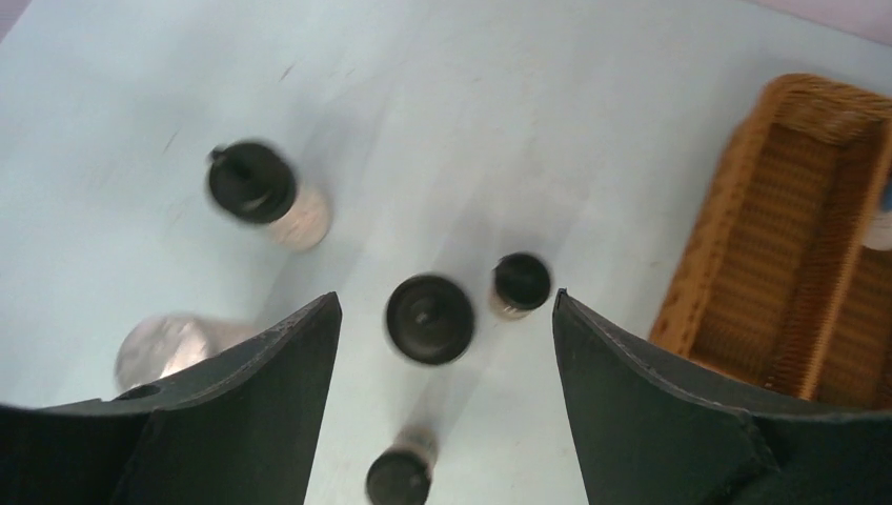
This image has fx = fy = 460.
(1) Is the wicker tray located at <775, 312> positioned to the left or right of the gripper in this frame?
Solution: Right
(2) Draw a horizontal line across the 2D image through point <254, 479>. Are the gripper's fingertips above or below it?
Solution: Above
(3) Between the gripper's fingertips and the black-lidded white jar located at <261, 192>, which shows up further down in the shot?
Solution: The gripper's fingertips
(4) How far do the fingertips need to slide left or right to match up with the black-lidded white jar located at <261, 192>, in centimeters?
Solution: Left 13.3 cm
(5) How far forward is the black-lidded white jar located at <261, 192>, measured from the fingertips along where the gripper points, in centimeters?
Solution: 15.7 cm
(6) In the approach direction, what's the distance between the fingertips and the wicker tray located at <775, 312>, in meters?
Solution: 0.123 m
